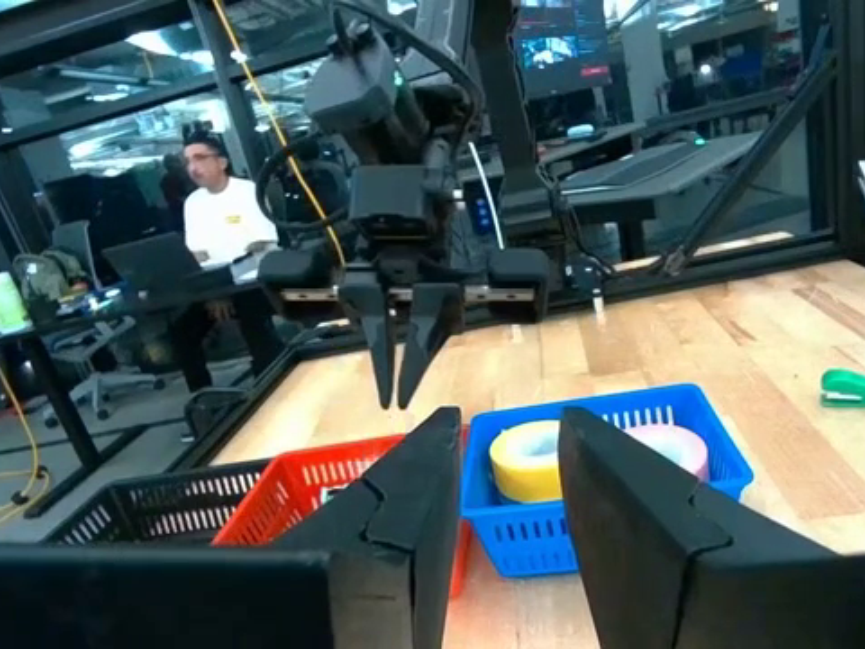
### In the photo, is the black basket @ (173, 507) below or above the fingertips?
In the photo, the black basket @ (173, 507) is below the fingertips.

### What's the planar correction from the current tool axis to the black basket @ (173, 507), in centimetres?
Shift 23.0 cm left and 22.9 cm down.

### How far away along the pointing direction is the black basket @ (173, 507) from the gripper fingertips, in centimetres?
Looks like 28.2 cm.

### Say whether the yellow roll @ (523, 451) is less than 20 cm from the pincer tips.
Nope

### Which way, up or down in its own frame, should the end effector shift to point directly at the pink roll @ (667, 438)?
Move down.

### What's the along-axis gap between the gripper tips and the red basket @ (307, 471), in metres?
Close to 0.271 m.

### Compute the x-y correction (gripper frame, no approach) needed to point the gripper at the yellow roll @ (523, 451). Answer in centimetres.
Shift 3.3 cm right and 14.2 cm down.

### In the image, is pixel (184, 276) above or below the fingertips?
Pixel (184, 276) appears above the fingertips in the image.

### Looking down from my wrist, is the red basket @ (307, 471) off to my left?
Yep

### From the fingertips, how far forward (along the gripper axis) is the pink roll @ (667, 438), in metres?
0.204 m along the approach axis.

